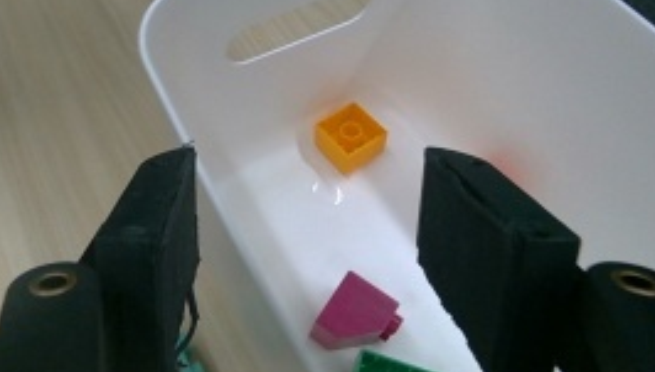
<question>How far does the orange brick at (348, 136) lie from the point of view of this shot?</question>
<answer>33.2 cm from the camera.</answer>
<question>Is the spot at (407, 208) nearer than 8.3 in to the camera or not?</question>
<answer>No.</answer>
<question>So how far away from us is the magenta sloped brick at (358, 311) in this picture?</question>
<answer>Around 26.1 cm.</answer>
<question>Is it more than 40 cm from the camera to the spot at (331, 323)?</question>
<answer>No.</answer>
